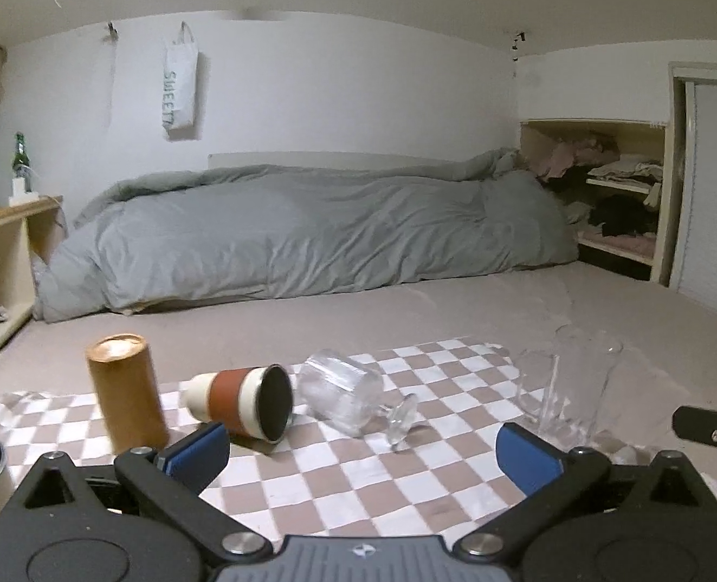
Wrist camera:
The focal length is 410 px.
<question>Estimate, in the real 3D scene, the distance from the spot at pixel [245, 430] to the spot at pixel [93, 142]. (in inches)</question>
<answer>Roughly 51.1 in.</answer>
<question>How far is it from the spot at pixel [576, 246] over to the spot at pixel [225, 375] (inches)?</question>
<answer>It's about 60.9 in.</answer>
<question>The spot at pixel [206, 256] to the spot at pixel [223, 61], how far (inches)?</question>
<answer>30.3 in or so.</answer>
